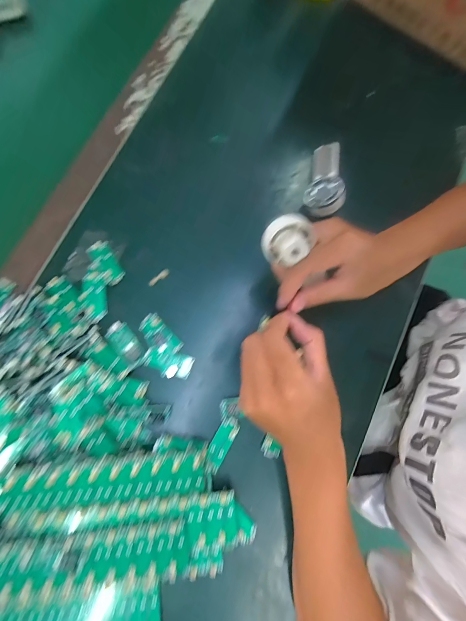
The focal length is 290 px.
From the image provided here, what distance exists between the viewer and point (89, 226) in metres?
0.334

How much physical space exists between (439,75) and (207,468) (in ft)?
1.850

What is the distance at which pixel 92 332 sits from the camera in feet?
1.003

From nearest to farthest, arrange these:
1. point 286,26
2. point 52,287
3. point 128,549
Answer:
point 128,549 → point 52,287 → point 286,26

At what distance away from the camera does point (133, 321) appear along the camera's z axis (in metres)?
0.333

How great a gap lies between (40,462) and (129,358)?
0.119 meters

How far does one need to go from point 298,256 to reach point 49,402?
276mm

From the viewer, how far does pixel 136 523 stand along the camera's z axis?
10.52 inches

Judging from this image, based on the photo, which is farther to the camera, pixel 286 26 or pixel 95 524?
pixel 286 26

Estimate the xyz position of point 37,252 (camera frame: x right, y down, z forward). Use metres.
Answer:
(-0.228, -0.067, 0.336)

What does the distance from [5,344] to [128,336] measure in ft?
0.397

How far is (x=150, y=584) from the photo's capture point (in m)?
0.269

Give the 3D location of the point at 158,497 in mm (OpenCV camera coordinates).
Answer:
(-71, 178, 274)

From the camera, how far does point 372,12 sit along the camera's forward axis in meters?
0.383

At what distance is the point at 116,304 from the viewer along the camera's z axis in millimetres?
326

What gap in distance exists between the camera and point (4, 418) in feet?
0.921

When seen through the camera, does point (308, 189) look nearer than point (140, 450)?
No

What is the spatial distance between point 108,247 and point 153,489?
0.842ft

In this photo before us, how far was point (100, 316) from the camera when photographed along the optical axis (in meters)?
0.317

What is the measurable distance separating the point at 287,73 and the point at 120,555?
659 millimetres

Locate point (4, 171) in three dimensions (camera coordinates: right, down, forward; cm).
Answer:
(-34.5, -21.0, 43.7)

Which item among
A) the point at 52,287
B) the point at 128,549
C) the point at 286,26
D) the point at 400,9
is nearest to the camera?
the point at 128,549

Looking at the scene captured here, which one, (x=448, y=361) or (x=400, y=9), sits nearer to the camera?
(x=448, y=361)
